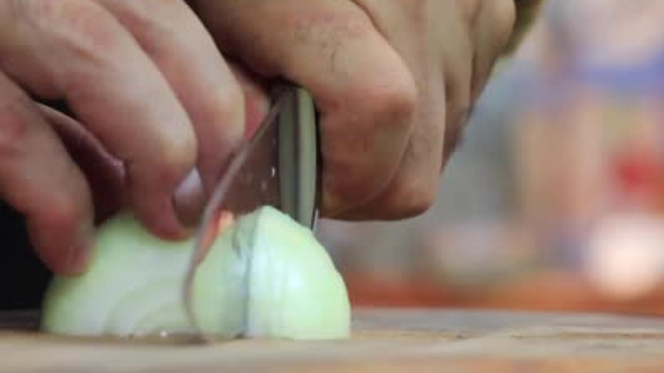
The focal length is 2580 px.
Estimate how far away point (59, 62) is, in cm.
66.1
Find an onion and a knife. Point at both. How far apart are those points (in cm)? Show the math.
Onion: pixel (228, 285), depth ≈ 66.3 cm
Knife: pixel (265, 178), depth ≈ 71.2 cm
Gap in the image plane ≈ 2.7 cm
Depth gap = 71.2 - 66.3 = 4.9 cm
Distance = sqrt(gap in the image plane^2 + depth gap^2) = sqrt(2.7^2 + 4.9^2) = 5.6 cm
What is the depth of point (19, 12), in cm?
66.1
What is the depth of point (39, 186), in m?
0.671
